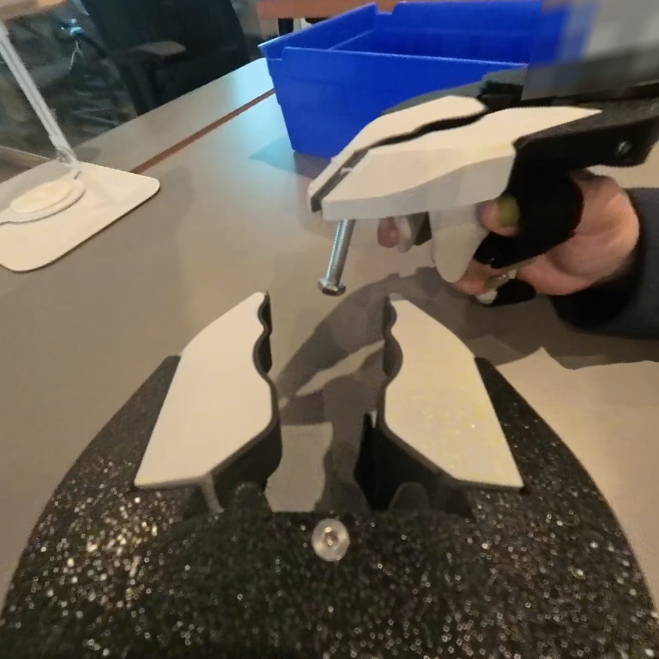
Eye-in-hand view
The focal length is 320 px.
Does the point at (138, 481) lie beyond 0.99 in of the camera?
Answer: Yes
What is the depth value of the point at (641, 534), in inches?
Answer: Around 5.3 in
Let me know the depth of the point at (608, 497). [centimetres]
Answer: Around 14.4 cm
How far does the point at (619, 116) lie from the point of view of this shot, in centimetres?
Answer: Around 9.3 cm
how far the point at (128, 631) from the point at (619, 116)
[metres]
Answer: Around 0.160 m
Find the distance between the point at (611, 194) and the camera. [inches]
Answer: Around 5.2 in
